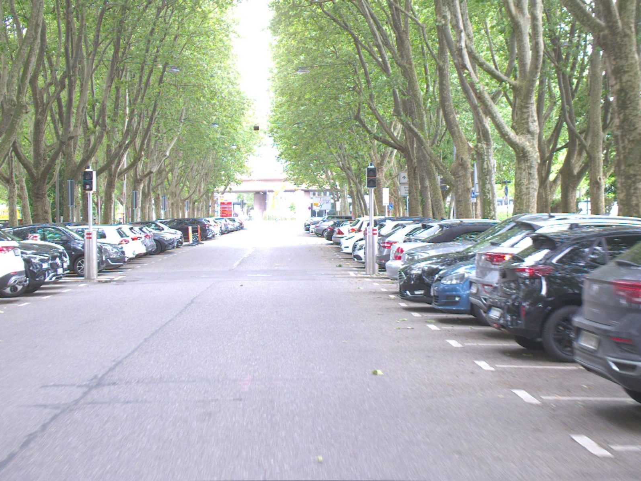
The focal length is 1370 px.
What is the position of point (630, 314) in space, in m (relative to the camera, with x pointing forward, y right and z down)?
(9.64, 2.17, 0.52)

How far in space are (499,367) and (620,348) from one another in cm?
431

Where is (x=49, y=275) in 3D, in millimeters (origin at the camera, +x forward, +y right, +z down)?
(29167, -5767, 736)

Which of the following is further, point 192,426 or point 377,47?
point 377,47

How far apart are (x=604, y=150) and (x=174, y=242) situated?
20.2 m

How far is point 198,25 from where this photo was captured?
7644 centimetres

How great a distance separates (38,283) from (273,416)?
18.0 m

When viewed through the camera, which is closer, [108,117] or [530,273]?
[530,273]

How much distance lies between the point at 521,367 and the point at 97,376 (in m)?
4.28

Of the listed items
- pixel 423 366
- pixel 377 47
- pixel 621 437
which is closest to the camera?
pixel 621 437

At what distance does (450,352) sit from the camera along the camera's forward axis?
15.4m

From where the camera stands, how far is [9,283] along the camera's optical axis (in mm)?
26701

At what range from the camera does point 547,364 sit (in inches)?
570

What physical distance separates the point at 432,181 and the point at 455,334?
196 ft

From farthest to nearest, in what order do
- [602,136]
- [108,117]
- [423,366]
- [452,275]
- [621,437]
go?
[108,117], [602,136], [452,275], [423,366], [621,437]

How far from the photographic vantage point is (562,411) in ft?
35.6

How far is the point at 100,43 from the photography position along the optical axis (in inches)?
2843

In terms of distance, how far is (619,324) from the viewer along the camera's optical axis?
32.2 ft

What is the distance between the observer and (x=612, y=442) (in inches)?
370

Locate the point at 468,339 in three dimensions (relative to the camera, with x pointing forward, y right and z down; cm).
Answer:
(1726, 186, 123)

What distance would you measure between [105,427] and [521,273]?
20.2 ft

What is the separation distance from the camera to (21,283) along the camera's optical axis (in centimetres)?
2668

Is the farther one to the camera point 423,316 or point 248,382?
point 423,316
